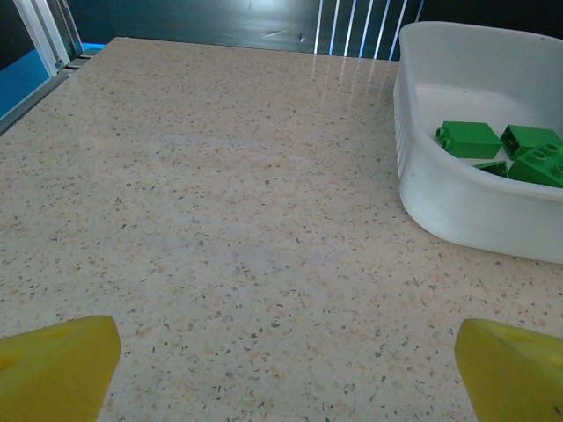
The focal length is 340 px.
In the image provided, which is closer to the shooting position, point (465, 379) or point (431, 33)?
point (465, 379)

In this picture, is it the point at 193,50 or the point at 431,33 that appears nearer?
the point at 431,33

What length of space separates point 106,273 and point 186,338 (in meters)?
0.064

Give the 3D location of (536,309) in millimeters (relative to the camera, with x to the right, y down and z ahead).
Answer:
(144, 56, 191)

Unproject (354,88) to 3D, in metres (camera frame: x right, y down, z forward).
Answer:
(0.077, -0.130, 0.364)

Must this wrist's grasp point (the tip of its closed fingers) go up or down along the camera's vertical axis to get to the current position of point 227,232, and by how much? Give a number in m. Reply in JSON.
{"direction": "up", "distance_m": 0.020}

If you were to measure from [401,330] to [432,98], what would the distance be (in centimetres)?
26.3

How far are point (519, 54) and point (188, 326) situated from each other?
0.382 meters

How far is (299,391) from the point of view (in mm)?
156

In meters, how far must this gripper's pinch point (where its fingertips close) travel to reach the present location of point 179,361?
0.093

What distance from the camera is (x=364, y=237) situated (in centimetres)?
22.2

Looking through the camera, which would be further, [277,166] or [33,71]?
[33,71]

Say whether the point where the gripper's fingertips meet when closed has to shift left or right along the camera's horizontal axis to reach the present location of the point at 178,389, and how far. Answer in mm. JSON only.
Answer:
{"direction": "left", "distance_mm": 48}

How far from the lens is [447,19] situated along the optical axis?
388mm

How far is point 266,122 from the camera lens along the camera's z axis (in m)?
0.310

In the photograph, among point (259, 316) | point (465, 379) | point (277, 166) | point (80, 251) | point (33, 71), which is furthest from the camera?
point (33, 71)

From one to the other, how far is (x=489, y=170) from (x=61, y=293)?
275 mm

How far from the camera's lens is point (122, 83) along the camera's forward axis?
35.0 cm

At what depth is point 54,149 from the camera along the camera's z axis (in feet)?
0.882

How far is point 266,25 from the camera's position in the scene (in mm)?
413

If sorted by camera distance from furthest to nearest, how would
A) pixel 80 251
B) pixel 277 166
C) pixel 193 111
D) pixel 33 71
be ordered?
pixel 33 71
pixel 193 111
pixel 277 166
pixel 80 251

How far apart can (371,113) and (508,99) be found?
0.142 meters

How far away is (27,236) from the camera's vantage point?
0.208 metres

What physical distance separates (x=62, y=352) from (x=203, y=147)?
0.225 meters

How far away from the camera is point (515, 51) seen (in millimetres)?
330

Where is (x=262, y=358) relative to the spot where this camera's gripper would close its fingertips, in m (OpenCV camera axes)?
(-0.010, 0.037, 0.072)

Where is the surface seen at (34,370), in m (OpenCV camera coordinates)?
(-0.047, 0.030, 0.064)
